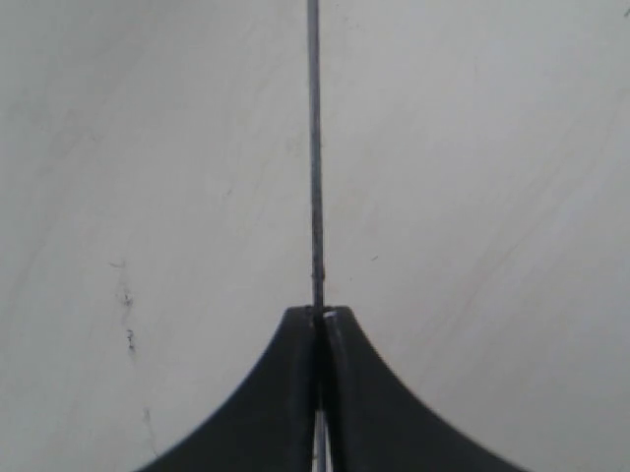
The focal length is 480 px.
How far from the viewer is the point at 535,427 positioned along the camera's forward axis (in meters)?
0.257

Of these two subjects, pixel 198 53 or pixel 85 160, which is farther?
pixel 85 160

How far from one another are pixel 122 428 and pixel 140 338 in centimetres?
6.2

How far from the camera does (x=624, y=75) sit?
0.714 feet

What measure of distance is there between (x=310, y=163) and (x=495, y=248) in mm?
100

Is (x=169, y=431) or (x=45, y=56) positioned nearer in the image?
(x=45, y=56)

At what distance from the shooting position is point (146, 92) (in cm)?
24.3

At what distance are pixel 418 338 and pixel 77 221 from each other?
19.3 cm

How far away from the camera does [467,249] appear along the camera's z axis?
240 mm

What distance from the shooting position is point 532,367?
250mm

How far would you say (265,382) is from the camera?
0.082 m

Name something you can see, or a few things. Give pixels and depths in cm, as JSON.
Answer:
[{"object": "skewer", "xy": [315, 158], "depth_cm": 24.0}]

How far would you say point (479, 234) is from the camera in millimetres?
237

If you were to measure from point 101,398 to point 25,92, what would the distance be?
0.177 metres

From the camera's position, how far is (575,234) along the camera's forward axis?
0.232 m

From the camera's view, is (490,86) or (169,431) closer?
(490,86)

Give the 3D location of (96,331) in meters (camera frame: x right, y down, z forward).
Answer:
(-0.123, 0.067, 0.279)

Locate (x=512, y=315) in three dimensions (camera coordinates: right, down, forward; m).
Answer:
(0.100, 0.051, 0.245)
